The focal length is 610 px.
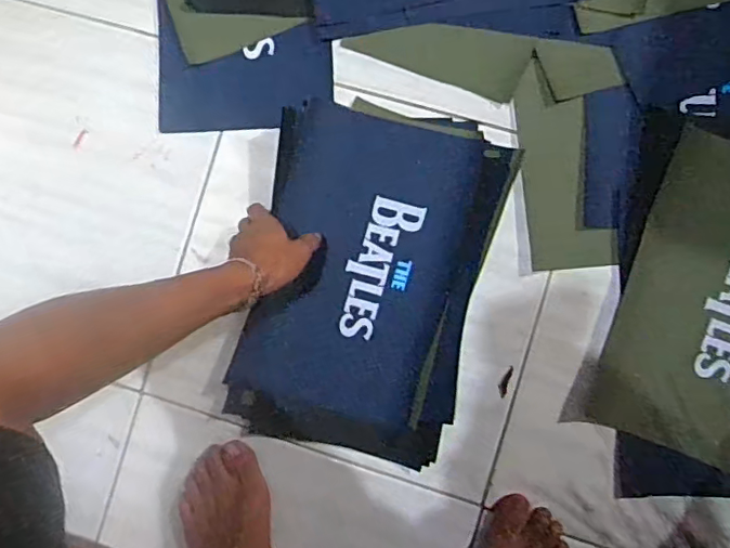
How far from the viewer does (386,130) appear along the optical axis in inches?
26.52

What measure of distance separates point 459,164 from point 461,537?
404 mm

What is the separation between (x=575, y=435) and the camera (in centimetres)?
65.2

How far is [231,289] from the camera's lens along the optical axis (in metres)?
0.512

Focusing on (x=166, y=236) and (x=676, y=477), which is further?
(x=166, y=236)

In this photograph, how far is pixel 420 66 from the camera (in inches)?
27.60

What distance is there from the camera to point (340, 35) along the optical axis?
70.1 cm

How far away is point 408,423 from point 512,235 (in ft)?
0.766

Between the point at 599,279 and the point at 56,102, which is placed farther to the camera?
the point at 56,102

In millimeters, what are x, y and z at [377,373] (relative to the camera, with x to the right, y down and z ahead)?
(14, 109, 666)

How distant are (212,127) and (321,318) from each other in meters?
0.259

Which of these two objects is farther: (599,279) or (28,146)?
(28,146)

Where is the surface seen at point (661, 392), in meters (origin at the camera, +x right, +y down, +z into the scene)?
(0.319, 0.128, 0.654)

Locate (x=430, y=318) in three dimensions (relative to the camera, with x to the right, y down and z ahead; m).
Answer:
(0.072, 0.049, 0.665)

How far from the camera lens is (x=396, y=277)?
0.668 meters

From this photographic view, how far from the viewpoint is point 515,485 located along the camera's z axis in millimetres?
651

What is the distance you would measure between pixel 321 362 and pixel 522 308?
229 millimetres

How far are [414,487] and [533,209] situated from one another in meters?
0.343

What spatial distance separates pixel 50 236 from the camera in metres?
0.717

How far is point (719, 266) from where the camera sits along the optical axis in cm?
64.2

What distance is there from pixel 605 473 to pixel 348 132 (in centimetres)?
46.0
